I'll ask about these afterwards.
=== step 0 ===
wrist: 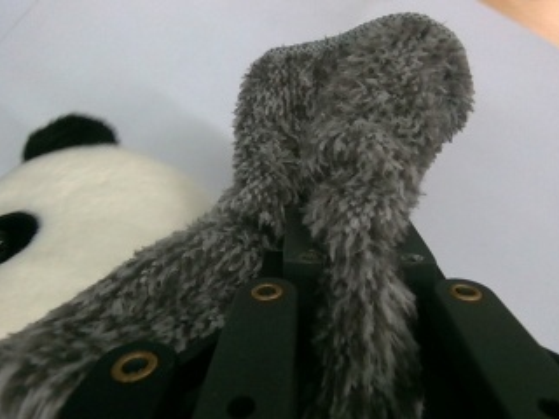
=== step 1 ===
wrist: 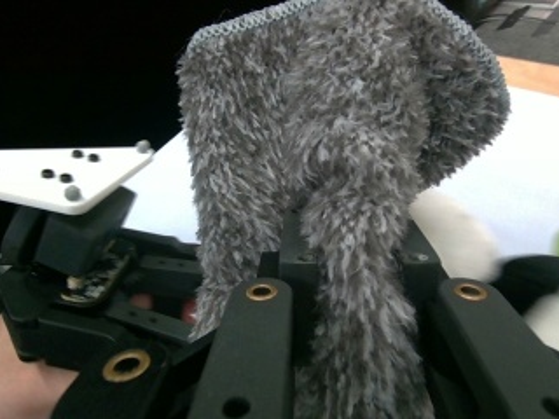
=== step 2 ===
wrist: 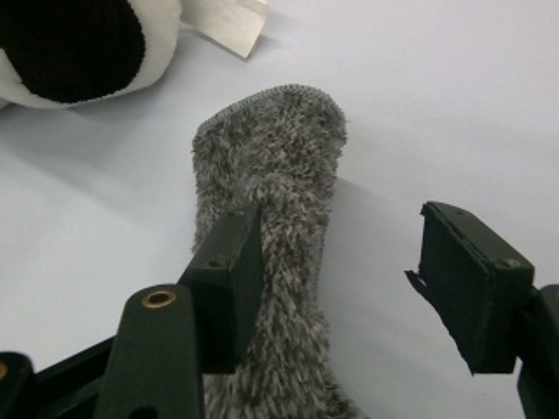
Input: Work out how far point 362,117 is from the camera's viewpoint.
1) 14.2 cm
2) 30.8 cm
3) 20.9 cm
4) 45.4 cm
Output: 3
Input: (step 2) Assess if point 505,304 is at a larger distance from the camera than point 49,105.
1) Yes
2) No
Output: 2
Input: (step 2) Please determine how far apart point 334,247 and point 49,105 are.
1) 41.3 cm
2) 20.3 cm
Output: 2
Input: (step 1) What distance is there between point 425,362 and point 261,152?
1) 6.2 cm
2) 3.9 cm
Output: 1
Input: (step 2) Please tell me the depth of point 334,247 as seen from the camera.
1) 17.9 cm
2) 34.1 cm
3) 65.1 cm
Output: 1
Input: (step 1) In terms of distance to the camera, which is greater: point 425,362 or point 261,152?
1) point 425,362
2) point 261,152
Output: 2
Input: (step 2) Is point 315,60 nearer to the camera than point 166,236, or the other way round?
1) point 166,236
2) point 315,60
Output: 1
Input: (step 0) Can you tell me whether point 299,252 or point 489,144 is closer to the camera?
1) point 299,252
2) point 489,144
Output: 1
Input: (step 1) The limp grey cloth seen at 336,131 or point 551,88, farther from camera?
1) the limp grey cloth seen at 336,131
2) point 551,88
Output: 2
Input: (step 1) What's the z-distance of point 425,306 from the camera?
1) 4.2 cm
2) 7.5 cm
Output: 2
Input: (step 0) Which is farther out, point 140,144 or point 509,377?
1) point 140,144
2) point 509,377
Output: 1
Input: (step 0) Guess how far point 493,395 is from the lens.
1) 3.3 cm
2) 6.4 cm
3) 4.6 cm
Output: 3
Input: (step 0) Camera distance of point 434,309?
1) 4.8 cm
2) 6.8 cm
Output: 2
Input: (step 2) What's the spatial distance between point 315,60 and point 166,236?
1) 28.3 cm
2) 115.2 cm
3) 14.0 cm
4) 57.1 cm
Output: 3
